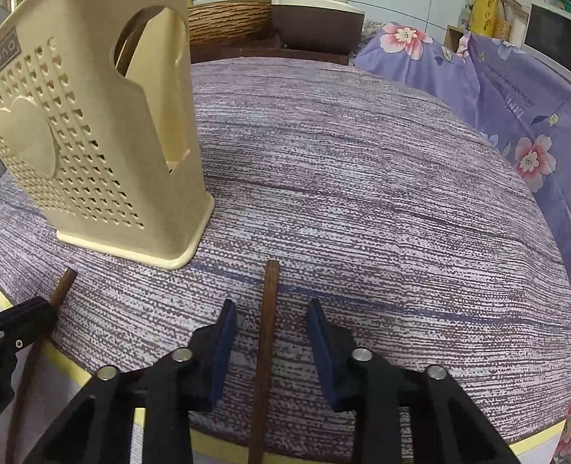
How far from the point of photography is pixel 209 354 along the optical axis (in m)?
0.071

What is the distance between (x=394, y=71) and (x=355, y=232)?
56.2 centimetres

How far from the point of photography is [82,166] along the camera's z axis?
81 mm

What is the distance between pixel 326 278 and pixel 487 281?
0.120 m

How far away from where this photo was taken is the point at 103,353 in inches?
4.03

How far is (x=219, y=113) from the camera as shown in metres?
0.258

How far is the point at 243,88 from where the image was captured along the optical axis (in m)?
0.308

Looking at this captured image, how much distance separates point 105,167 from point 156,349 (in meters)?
0.091

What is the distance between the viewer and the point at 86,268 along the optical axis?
5.26 inches

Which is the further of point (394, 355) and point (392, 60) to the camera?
point (392, 60)

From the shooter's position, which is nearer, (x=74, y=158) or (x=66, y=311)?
(x=74, y=158)

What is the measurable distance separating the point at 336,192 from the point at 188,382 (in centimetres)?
15.5

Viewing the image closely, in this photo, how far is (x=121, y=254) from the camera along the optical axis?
0.453 ft

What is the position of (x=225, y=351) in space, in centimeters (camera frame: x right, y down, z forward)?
(-2.1, 4.2, 8.2)

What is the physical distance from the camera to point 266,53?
0.520 meters

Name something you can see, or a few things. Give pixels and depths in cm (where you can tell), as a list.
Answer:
- holder (103,139): 6.9 cm
- round table (395,181): 19.5 cm
- purple floral cover (521,119)
- cooker (316,11)
- wicker basket (228,18)

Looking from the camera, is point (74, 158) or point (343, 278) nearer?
point (74, 158)

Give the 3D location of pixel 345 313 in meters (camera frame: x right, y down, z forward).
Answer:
(0.032, 0.042, 0.127)
